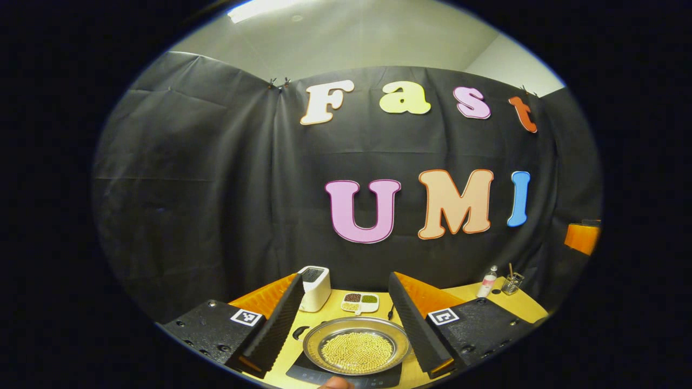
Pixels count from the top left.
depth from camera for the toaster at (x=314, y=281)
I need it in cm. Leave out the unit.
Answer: 57.2
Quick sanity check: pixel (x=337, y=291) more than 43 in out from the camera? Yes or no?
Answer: No.
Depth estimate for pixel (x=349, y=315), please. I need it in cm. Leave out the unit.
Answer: 51.5
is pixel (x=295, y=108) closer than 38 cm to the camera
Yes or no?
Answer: No.
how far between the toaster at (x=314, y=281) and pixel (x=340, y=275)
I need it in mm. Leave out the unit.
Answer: 180
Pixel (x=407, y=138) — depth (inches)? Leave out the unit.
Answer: 24.9
